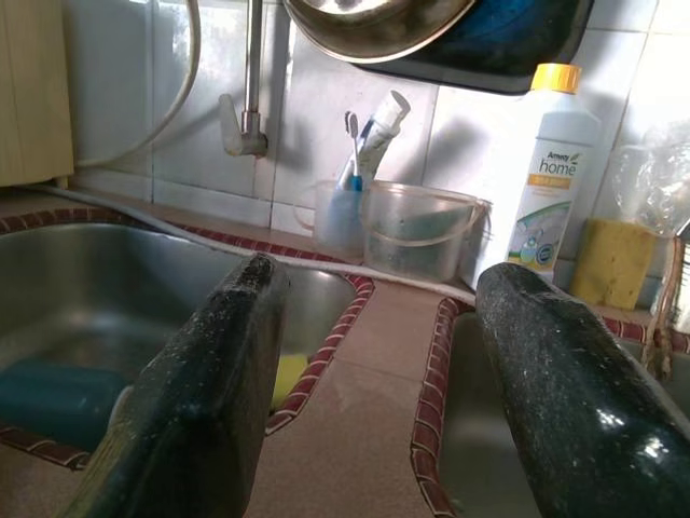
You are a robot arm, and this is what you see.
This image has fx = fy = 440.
### For this image, determine the depth of the spot at pixel (543, 362).
0.069m

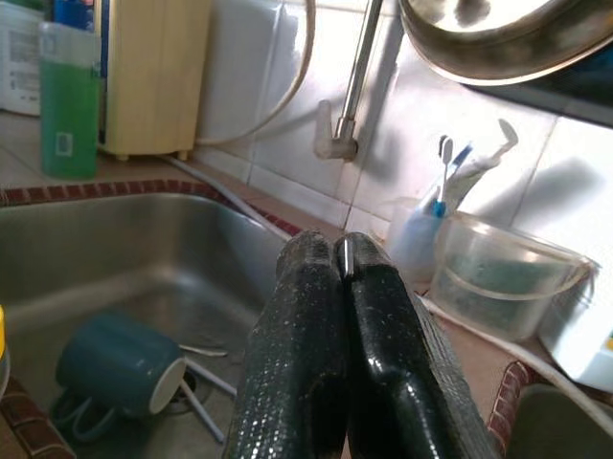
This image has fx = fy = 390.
### For this image, determine the depth of the spot at pixel (69, 91).
0.442m

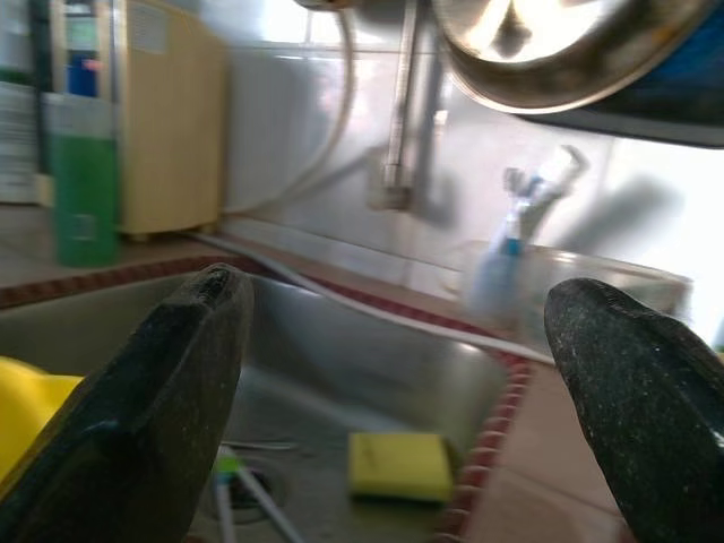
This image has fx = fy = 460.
### For this image, determine the depth of the spot at pixel (457, 148).
0.531m

